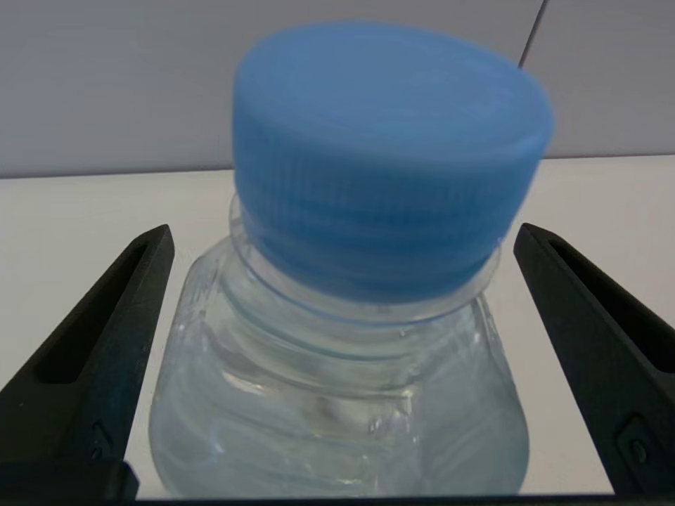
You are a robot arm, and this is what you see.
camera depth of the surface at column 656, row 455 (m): 0.073
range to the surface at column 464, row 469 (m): 0.187
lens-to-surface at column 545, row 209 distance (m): 0.344
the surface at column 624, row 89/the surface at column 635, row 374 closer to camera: surface at column 635, row 374
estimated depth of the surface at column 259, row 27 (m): 0.272
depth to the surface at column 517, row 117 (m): 0.349
